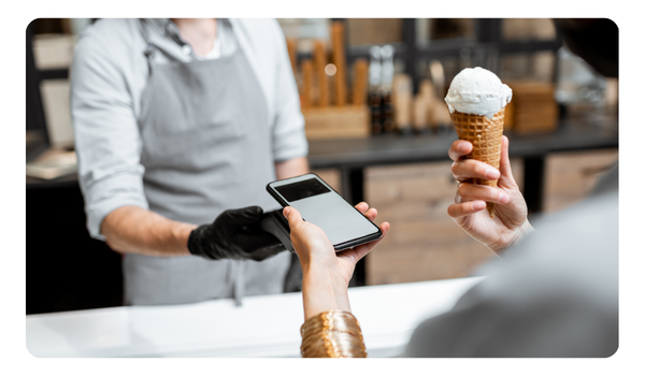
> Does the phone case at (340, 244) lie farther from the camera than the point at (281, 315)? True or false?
False.
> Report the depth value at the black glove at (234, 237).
106.1 centimeters.
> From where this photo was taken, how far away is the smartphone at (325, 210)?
93.1 centimeters.
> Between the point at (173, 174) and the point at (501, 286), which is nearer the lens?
The point at (501, 286).
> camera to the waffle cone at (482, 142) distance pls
86.4 centimeters.
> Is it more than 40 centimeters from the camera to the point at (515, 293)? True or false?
True.
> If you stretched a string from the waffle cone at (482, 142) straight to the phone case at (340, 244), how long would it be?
24.0 centimeters.
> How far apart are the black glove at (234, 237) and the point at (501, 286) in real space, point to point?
46.6 centimeters.
